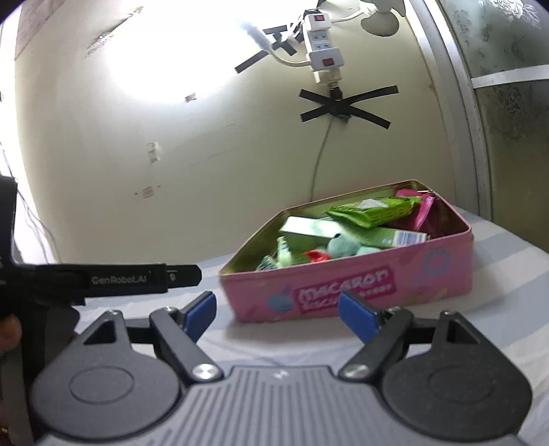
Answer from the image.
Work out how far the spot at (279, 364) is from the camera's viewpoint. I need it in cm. Around 22.8 centimetres.
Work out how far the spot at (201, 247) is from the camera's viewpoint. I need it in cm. Around 61.3 centimetres.
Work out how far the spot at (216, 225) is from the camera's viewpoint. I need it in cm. Around 59.1 centimetres.
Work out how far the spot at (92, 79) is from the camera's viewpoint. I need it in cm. Around 46.0 centimetres.
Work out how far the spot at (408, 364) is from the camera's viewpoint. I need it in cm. Around 5.5 centimetres.
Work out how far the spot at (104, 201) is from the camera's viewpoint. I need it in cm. Around 58.4 centimetres.
